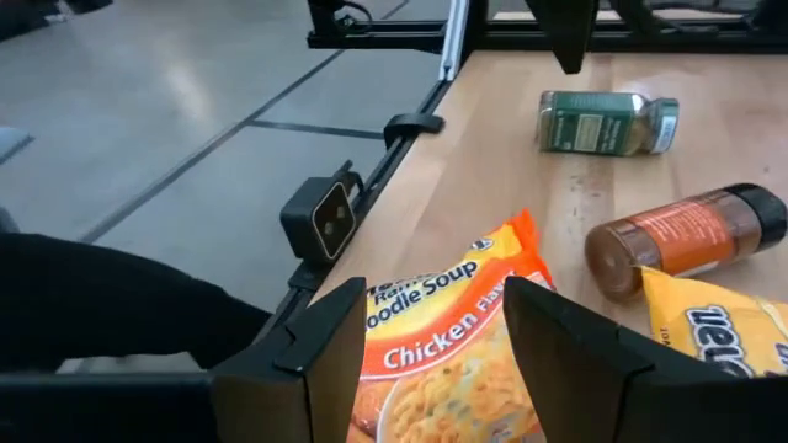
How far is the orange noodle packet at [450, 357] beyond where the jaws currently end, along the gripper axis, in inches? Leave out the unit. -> 1.6
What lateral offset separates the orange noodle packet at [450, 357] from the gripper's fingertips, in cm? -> right by 1.2
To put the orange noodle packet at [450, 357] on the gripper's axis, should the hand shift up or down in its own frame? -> down
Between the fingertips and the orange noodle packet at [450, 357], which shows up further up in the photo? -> the fingertips
